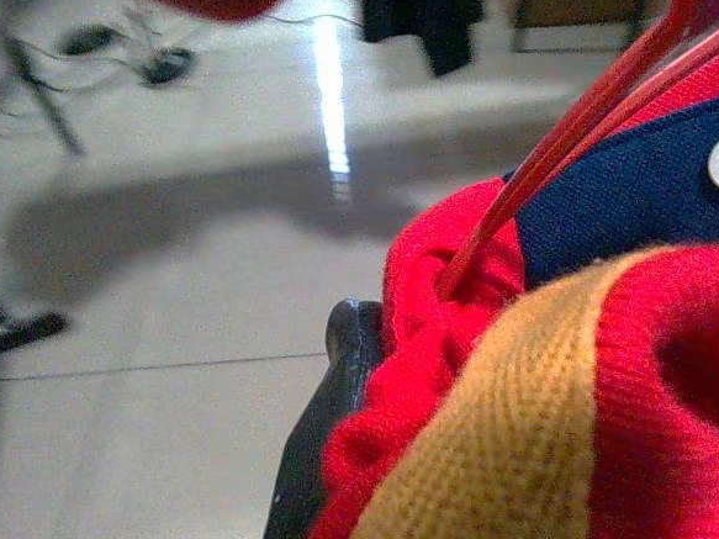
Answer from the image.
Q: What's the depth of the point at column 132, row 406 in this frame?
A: It's about 851 millimetres away.
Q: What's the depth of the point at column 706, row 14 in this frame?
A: It's about 69 millimetres away.
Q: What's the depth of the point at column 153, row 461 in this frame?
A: It's about 793 millimetres away.
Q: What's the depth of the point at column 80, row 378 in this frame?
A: It's about 894 millimetres away.
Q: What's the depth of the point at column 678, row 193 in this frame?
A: It's about 85 millimetres away.
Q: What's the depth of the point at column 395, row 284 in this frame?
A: It's about 79 millimetres away.
